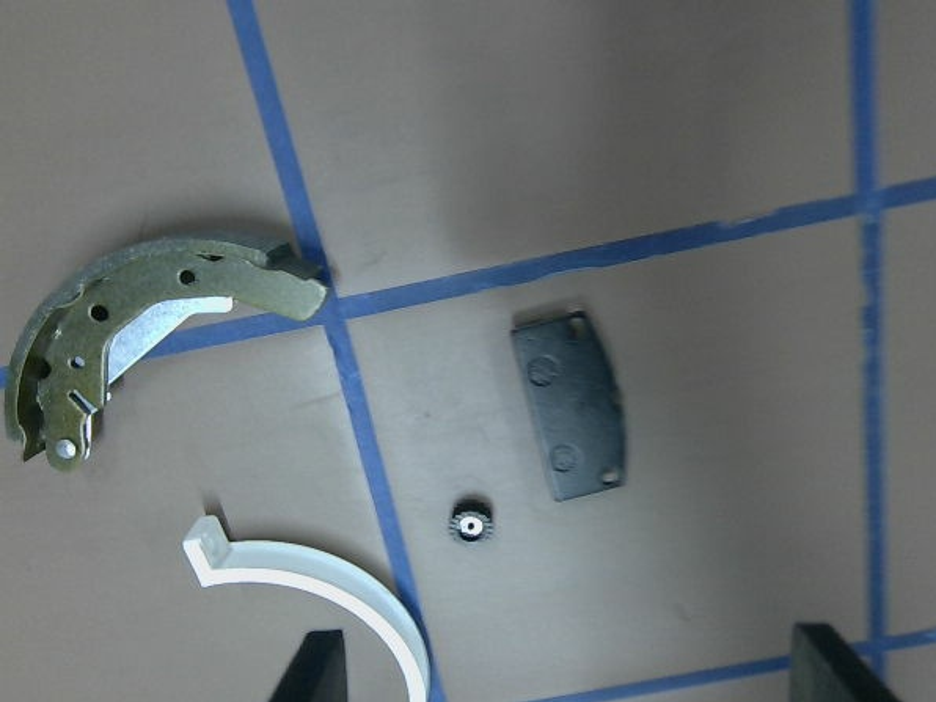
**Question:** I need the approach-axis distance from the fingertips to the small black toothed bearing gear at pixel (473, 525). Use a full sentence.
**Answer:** To be level with the small black toothed bearing gear at pixel (473, 525), the gripper must still advance 7.7 in.

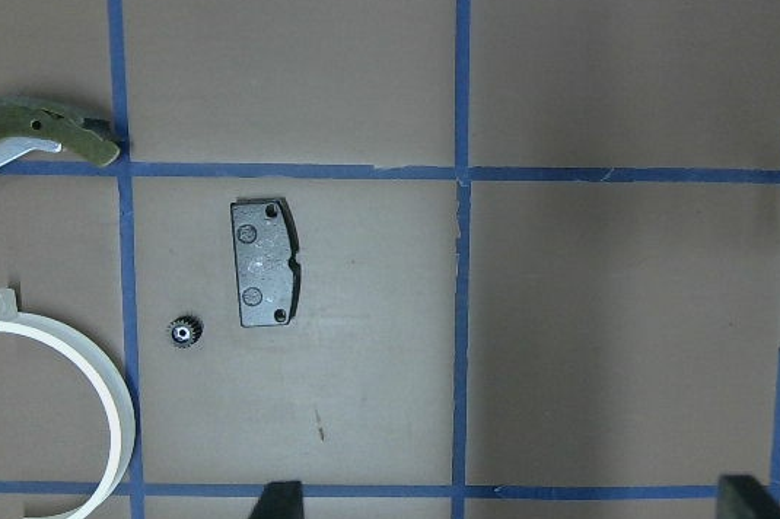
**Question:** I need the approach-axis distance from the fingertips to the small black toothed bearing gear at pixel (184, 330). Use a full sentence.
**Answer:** To be level with the small black toothed bearing gear at pixel (184, 330), the gripper must still advance 12.6 in.

